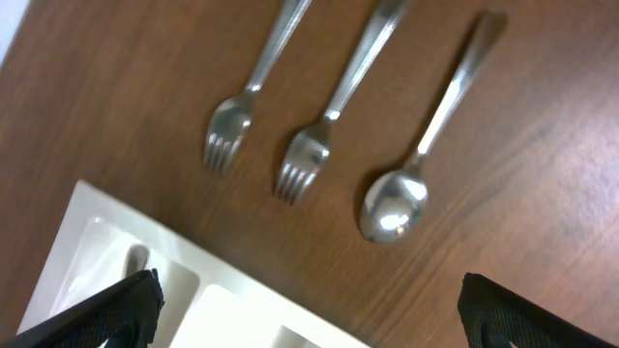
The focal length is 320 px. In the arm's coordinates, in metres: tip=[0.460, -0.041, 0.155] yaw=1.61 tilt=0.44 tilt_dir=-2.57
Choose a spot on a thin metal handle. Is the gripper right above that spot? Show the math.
Thin metal handle: at (295, 15)
Where the gripper would land: (354, 207)
Error right in the picture ≈ -0.046 m
Error up in the picture ≈ 0.148 m
Picture right, in the arm's axes = (cos(yaw), sin(yaw)) = (cos(1.61), sin(1.61)) = (-0.039, 0.999)
Picture up, in the arm's axes = (-sin(yaw), cos(yaw)) = (-0.999, -0.039)
Move = error right × picture right + error up × picture up = -0.046 × (-0.039, 0.999) + 0.148 × (-0.999, -0.039) = (-0.146, -0.052) m
Target = tip + move = (0.460, -0.041) + (-0.146, -0.052) = (0.314, -0.093) m
Length of the move = √((-0.146)² + (-0.052)²) = 0.155 m
Lined up (within 0.02 m)? 0.155 ≥ 0.02, so no
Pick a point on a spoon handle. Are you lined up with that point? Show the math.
Spoon handle: at (490, 24)
Where the gripper would land: (354, 207)
Error right in the picture ≈ 0.094 m
Error up in the picture ≈ 0.134 m
Picture right, in the arm's axes = (cos(yaw), sin(yaw)) = (cos(1.61), sin(1.61)) = (-0.039, 0.999)
Picture up, in the arm's axes = (-sin(yaw), cos(yaw)) = (-0.999, -0.039)
Move = error right × picture right + error up × picture up = 0.094 × (-0.039, 0.999) + 0.134 × (-0.999, -0.039) = (-0.138, 0.089) m
Target = tip + move = (0.460, -0.041) + (-0.138, 0.089) = (0.322, 0.048) m
Length of the move = √((-0.138)² + 0.089²) = 0.164 m
Lined up (within 0.02 m)? 0.164 ≥ 0.02, so no
